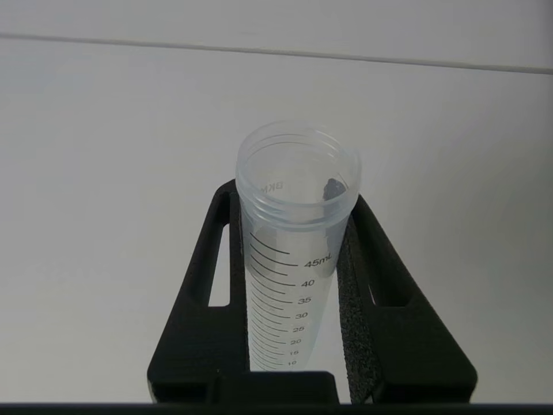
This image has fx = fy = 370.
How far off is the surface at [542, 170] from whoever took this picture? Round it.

35 centimetres

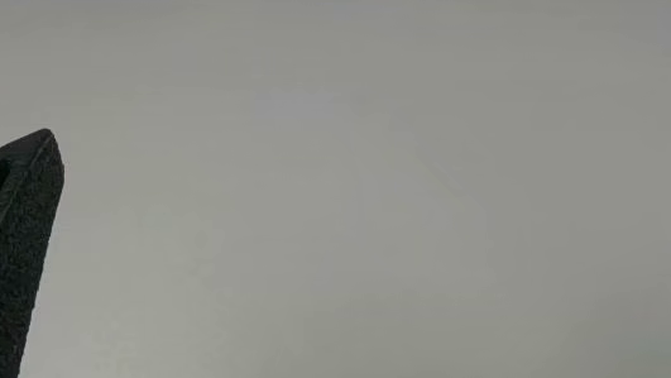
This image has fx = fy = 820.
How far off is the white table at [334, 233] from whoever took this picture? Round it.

30 centimetres

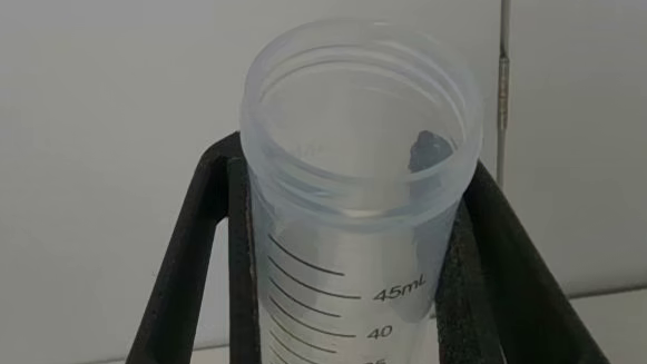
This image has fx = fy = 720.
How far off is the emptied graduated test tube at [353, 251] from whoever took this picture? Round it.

10 centimetres

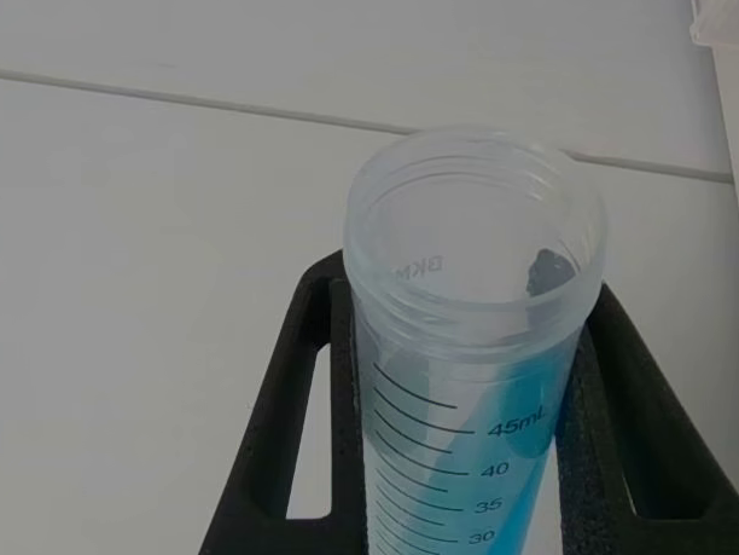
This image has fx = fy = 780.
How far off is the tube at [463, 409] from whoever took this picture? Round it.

11 centimetres

